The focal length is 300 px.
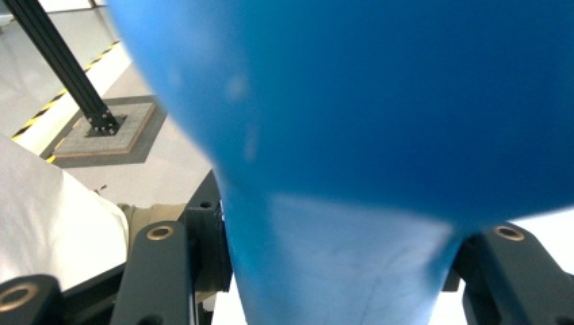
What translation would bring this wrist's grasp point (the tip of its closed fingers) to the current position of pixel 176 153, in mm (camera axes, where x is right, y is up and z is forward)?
(-569, 50, 1387)

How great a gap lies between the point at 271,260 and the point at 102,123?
6.087 feet

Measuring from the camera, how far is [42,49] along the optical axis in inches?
51.53

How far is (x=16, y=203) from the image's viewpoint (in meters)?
0.344

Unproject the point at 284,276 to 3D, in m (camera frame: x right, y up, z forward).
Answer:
(0.000, -0.027, 0.068)

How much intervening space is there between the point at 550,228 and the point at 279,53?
13.86 inches

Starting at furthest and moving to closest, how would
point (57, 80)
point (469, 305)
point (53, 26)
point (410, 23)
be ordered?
point (57, 80) → point (53, 26) → point (469, 305) → point (410, 23)

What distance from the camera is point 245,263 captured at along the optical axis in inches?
2.91

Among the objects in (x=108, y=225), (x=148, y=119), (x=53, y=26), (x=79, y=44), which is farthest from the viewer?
(x=79, y=44)

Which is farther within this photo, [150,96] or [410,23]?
[150,96]

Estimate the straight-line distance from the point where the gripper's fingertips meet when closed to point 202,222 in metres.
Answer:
0.048

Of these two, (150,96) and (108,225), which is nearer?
(108,225)

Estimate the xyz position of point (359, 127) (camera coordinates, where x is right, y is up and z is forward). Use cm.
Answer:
(1.1, 0.5, 4.3)

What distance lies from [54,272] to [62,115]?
1940 millimetres

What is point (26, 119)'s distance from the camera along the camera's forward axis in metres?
1.894

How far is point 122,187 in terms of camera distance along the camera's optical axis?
1362mm

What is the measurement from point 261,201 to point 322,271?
22 mm

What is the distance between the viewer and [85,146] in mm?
1558

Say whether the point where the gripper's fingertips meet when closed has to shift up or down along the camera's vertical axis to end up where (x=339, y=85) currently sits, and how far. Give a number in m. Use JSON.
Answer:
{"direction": "up", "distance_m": 0.017}

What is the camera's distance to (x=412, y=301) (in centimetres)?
7.3

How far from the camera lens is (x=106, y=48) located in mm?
2610

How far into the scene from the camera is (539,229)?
10.87 inches

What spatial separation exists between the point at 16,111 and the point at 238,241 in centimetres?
266.8

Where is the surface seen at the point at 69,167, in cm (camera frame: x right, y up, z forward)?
(-111.0, -2.6, 149.5)

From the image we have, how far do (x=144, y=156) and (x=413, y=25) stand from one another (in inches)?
64.91

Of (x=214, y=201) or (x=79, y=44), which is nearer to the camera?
(x=214, y=201)

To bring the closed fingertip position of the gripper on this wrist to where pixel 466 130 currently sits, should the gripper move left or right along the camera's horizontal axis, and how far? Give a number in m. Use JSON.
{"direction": "right", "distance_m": 0.017}
